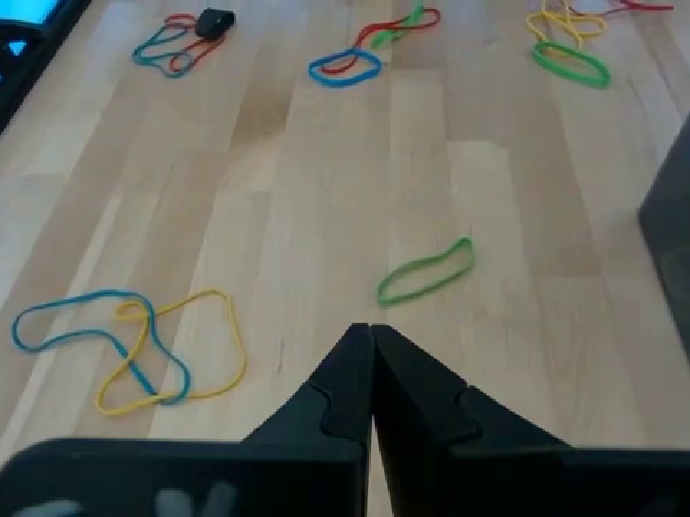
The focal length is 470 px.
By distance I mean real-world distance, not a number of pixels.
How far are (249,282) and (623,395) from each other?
0.240m

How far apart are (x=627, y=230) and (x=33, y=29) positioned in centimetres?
61.1

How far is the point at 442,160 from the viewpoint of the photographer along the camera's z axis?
38.5 cm

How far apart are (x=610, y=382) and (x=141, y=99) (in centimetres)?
46.0

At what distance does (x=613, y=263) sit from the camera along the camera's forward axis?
32.4cm

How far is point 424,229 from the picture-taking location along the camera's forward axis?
0.347 metres

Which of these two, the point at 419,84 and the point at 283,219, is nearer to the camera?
the point at 283,219

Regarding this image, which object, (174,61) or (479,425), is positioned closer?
(479,425)

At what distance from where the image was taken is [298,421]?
62mm

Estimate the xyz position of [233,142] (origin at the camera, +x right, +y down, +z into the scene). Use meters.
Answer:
(-0.100, -0.103, 0.410)

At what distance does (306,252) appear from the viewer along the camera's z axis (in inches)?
13.37

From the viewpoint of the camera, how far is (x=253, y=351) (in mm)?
297

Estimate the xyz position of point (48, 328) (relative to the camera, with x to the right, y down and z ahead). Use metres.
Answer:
(-0.210, 0.049, 0.311)

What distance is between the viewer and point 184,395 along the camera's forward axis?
282 mm

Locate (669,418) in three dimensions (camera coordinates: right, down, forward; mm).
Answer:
(178, 88, 266)

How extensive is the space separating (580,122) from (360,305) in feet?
0.826

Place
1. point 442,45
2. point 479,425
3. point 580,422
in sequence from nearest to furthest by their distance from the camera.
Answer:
1. point 479,425
2. point 580,422
3. point 442,45

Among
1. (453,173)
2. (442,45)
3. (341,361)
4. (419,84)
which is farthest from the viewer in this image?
(442,45)

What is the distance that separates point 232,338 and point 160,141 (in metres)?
0.218

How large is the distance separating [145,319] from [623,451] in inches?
12.63

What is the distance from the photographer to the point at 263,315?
312mm

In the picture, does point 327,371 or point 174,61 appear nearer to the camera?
point 327,371

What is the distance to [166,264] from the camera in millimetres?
339
